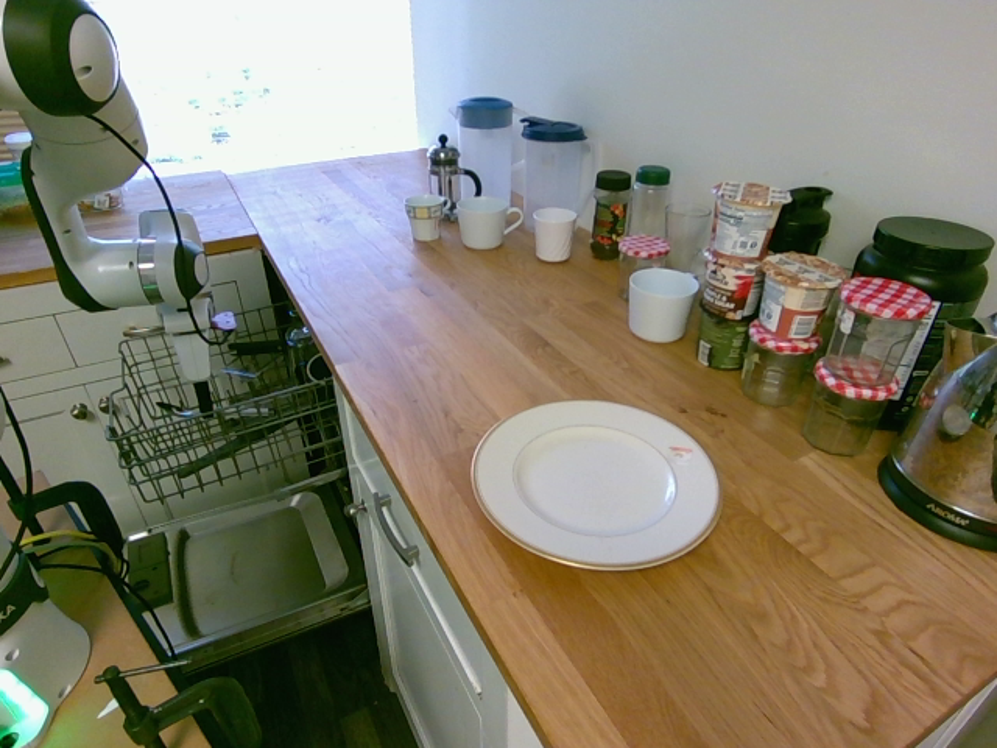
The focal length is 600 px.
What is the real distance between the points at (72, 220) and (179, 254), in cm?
12.8
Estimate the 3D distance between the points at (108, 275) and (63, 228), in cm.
8.6
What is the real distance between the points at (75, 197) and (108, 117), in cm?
12.6
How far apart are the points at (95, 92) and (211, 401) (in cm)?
61.4
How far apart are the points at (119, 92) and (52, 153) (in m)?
0.101
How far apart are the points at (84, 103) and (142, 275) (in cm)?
34.9
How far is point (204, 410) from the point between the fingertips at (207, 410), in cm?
1.1
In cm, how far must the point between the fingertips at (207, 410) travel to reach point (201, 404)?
2.3
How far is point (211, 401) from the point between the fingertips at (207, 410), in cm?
2.6
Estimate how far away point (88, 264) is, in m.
0.813
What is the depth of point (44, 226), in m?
0.742
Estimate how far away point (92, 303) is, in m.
0.838
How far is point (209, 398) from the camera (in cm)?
104.1
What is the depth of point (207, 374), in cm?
94.5
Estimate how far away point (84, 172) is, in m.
0.669
